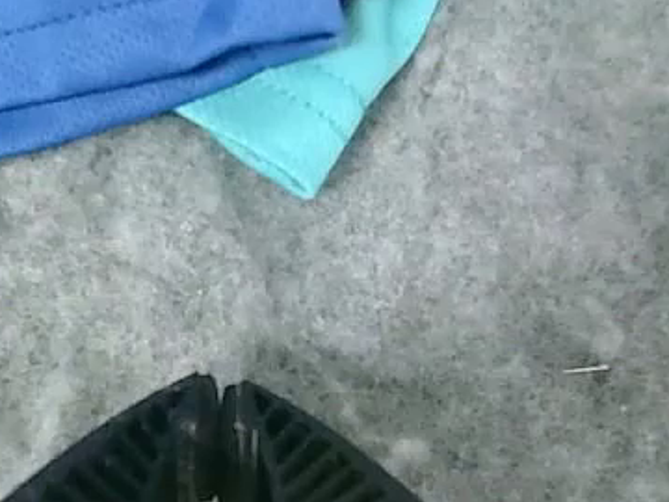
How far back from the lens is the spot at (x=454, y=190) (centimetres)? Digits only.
14.9
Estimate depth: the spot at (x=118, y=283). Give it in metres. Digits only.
0.137
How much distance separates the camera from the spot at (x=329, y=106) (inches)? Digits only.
5.7
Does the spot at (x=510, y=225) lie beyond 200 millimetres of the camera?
no
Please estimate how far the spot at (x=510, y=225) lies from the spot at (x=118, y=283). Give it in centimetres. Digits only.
6.9
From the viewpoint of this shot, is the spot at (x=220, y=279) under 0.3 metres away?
yes
